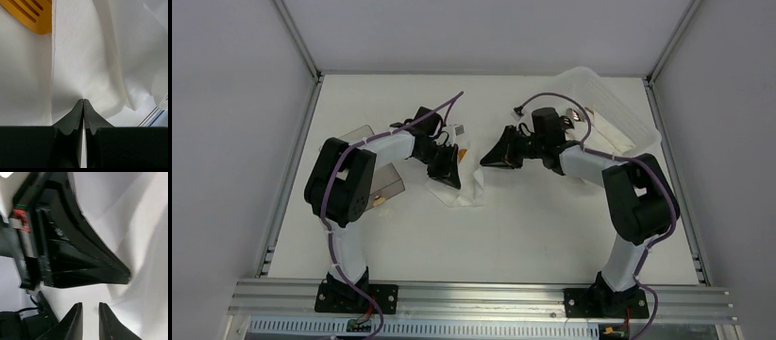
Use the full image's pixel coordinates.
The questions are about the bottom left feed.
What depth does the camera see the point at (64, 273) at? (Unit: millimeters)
Roughly 226 mm
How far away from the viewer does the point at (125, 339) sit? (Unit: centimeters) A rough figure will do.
Roughly 8 cm
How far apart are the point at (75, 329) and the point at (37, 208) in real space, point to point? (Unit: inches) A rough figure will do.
Roughly 4 in
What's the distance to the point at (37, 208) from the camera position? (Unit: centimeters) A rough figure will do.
Roughly 18 cm
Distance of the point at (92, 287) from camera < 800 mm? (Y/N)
Y
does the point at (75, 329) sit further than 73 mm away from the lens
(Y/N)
Y
